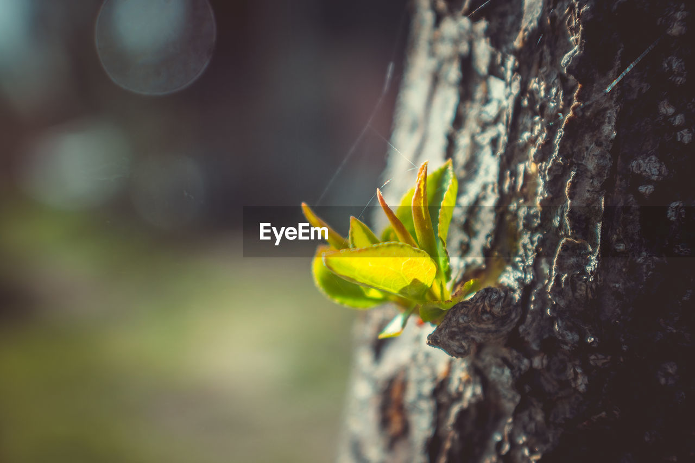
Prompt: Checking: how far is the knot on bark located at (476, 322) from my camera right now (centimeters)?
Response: The distance between the lens and the knot on bark located at (476, 322) is 10.9 cm.

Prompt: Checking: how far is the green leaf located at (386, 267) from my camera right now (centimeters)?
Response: The distance between the lens and the green leaf located at (386, 267) is 10.1 cm.

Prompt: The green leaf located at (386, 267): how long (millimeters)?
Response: At full length, the green leaf located at (386, 267) measures close to 24 mm.

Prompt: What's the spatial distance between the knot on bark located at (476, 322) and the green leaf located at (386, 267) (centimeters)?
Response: Straight-line distance, the knot on bark located at (476, 322) to the green leaf located at (386, 267): 2.6 cm.

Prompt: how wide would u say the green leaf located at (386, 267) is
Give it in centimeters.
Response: The estimated width of the green leaf located at (386, 267) is 1.0 cm.

